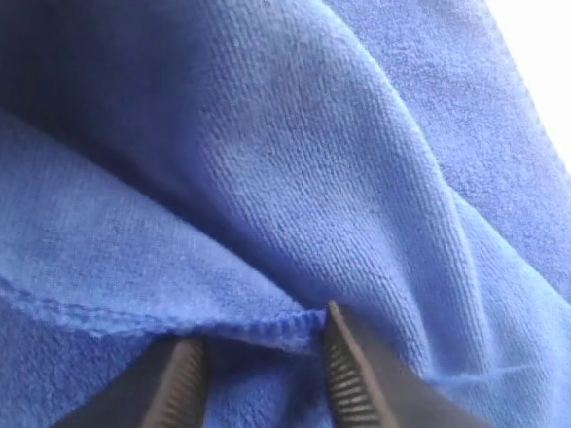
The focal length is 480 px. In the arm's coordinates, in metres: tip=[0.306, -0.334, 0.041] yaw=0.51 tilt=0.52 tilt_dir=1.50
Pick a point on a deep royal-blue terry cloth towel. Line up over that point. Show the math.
Deep royal-blue terry cloth towel: at (270, 175)
Going straight down, the gripper lands at: (264, 339)
Gap right in the image ≈ -0.004 m
Gap up in the image ≈ 0.039 m
Image right, in the arm's axes = (cos(yaw), sin(yaw)) = (cos(0.51), sin(0.51)) = (0.873, 0.488)
Image up, in the arm's axes = (-sin(yaw), cos(yaw)) = (-0.488, 0.873)
Move = gap right · image right + gap up · image up = -0.004 · (0.873, 0.488) + 0.039 · (-0.488, 0.873) = (-0.023, 0.032) m
Goal = tip + move = (0.306, -0.334) + (-0.023, 0.032) = (0.283, -0.302) m
Length of the move = √((-0.023)² + 0.032²) = 0.039 m
Lined up before moving (within 0.02 m)? 0.039 ≥ 0.02, so no
